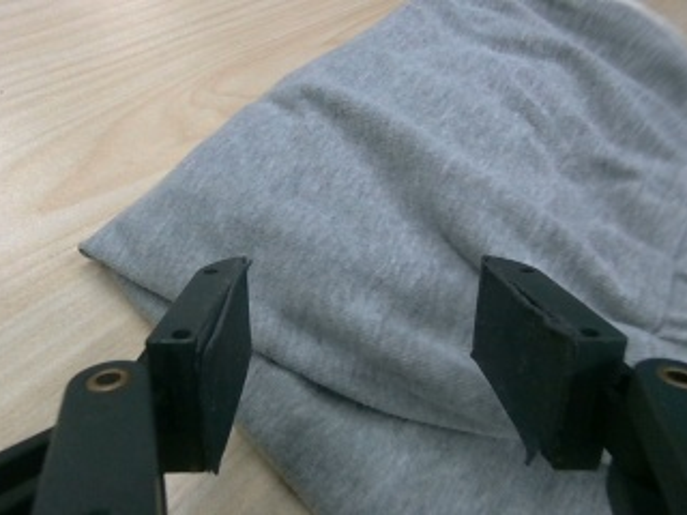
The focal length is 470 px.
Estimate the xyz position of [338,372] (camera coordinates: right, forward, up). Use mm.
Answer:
(-2, 121, -30)

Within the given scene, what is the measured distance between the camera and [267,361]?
4.80 inches

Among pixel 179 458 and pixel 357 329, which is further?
pixel 357 329

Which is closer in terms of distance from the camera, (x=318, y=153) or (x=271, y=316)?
(x=271, y=316)

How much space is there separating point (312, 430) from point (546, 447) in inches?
2.17

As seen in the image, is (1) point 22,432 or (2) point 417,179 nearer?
(1) point 22,432

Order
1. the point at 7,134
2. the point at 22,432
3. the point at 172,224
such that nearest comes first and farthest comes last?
the point at 22,432 < the point at 172,224 < the point at 7,134

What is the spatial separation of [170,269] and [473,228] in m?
0.103

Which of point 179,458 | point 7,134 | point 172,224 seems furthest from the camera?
point 7,134

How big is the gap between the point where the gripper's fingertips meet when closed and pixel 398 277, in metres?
0.030

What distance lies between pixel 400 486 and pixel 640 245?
0.143 m

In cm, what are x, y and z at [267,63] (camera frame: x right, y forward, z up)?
(-3.7, 22.2, 9.3)

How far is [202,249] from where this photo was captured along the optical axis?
0.134 m

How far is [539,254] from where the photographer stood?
17.1 cm

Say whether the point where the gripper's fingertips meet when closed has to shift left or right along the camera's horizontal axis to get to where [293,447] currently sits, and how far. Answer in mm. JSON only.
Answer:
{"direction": "left", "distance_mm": 19}

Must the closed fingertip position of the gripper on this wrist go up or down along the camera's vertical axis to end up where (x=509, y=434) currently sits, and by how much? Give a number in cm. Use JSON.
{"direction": "down", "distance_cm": 3.7}

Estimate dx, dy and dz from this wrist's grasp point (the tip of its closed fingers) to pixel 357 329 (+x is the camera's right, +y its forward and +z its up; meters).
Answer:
(-0.002, 0.011, -0.012)

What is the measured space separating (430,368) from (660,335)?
10.4 cm

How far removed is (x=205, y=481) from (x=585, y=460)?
86mm

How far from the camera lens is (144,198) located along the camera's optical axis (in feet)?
0.470

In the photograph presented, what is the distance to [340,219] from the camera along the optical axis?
0.158m

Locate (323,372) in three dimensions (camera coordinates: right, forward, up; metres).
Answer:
(-0.005, 0.121, -0.030)

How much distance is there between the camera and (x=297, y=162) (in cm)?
17.0

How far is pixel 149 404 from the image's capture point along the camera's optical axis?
0.059 m

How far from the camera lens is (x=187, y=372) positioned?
0.220ft

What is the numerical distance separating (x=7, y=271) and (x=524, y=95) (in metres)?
0.222

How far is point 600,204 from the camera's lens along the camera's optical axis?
20.3 centimetres
